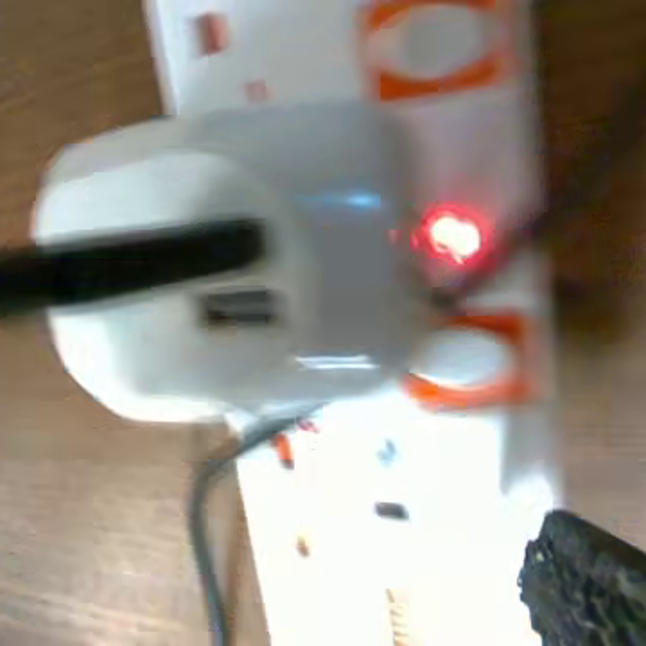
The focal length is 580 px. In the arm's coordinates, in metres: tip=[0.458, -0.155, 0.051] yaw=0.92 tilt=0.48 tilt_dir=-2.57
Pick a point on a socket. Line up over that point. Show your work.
Socket: pixel (393, 512)
Spot straight below the gripper: (325, 454)
Error right in the picture ≈ 0.014 m
Error up in the picture ≈ -0.009 m
Picture right, in the arm's axes = (cos(yaw), sin(yaw)) = (cos(0.92), sin(0.92)) = (0.606, 0.796)
Picture up, in the arm's axes = (-sin(yaw), cos(yaw)) = (-0.796, 0.606)
Move = error right × picture right + error up × picture up = 0.014 × (0.606, 0.796) + (-0.009) × (-0.796, 0.606) = (0.016, 0.006) m
New position = tip + move = (0.458, -0.155) + (0.016, 0.006) = (0.474, -0.149) m
Length of the move = √(0.016² + 0.006²) = 0.017 m
Lined up before the move (within 0.02 m)? 0.017 < 0.02, so yes
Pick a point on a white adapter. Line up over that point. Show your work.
White adapter: pixel (201, 356)
Spot straight below the gripper: (325, 454)
Error right in the picture ≈ -0.009 m
Error up in the picture ≈ 0.030 m
Picture right, in the arm's axes = (cos(yaw), sin(yaw)) = (cos(0.92), sin(0.92)) = (0.606, 0.796)
Picture up, in the arm's axes = (-sin(yaw), cos(yaw)) = (-0.796, 0.606)
Move = error right × picture right + error up × picture up = -0.009 × (0.606, 0.796) + 0.030 × (-0.796, 0.606) = (-0.029, 0.011) m
New position = tip + move = (0.458, -0.155) + (-0.029, 0.011) = (0.429, -0.144) m
Length of the move = √((-0.029)² + 0.011²) = 0.031 m
Lined up before the move (within 0.02 m)? 0.031 ≥ 0.02, so no
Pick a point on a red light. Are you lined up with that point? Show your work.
Red light: pixel (454, 234)
Spot straight below the gripper: (325, 454)
Error right in the picture ≈ 0.021 m
Error up in the picture ≈ 0.046 m
Picture right, in the arm's axes = (cos(yaw), sin(yaw)) = (cos(0.92), sin(0.92)) = (0.606, 0.796)
Picture up, in the arm's axes = (-sin(yaw), cos(yaw)) = (-0.796, 0.606)
Move = error right × picture right + error up × picture up = 0.021 × (0.606, 0.796) + 0.046 × (-0.796, 0.606) = (-0.024, 0.045) m
New position = tip + move = (0.458, -0.155) + (-0.024, 0.045) = (0.434, -0.110) m
Length of the move = √((-0.024)² + 0.045²) = 0.051 m
Lined up (within 0.02 m)? 0.051 ≥ 0.02, so no
